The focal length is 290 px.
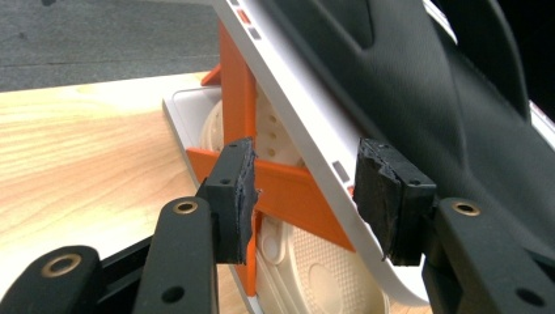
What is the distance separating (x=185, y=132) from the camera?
0.946ft

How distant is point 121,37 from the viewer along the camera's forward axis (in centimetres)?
117.4

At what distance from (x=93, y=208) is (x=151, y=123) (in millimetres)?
99

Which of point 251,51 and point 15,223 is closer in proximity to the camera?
point 251,51

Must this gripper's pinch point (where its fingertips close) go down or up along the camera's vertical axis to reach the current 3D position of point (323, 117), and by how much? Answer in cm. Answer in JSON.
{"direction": "up", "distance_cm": 2.1}

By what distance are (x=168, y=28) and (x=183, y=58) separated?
19.8cm

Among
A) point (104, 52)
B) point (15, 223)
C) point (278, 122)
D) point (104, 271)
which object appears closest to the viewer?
point (104, 271)

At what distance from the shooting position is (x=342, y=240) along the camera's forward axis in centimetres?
12.0

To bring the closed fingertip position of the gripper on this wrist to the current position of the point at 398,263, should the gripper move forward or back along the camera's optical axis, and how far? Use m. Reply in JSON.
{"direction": "back", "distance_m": 0.030}

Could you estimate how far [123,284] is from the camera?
0.06 m

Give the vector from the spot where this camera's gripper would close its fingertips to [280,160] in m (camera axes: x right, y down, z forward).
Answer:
(-0.008, 0.000, 0.049)

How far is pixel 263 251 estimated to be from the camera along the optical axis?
0.21m

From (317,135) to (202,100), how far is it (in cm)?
22.8

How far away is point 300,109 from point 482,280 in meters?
0.09

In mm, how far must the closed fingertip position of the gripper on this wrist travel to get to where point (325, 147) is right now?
15

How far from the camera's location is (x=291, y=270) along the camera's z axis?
197 millimetres

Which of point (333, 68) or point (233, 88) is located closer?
point (333, 68)

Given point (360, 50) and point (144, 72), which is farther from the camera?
point (144, 72)

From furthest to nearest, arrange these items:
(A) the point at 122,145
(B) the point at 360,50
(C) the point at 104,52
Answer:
(C) the point at 104,52, (A) the point at 122,145, (B) the point at 360,50

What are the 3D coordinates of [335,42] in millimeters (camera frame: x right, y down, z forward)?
(29, -57, 140)

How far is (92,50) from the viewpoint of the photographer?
1.09 m

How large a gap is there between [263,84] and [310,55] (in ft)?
0.10

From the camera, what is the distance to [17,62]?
95.2cm

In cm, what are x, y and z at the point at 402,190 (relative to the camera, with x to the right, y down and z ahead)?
(3.4, 0.9, 7.6)

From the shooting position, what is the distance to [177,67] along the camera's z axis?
120.2 centimetres

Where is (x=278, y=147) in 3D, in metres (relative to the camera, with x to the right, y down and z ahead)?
(0.000, -0.006, 0.160)

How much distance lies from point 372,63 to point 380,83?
0.01 m
